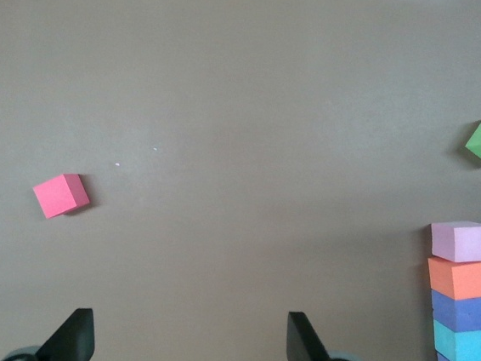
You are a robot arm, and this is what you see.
Q1. Hey, can you tell me if the pink block at (60, 195) is narrower than 4cm?
A1. No.

Q2. Locate the orange block at (457, 280) first; is the pink block at (60, 195) on its left or right side in the image?
A2. left

Q3. Image-space vertical direction of the sky-blue block at (459, 346) relative to the pink block at (60, 195): up or down?
A3. down

Q4. Direction check: does moving the sky-blue block at (459, 346) to the pink block at (60, 195) mean going left or right in the image?
A4. left

Q5. Moving the pink block at (60, 195) toward the orange block at (457, 280): up or down, as seen in the picture?
A5. down

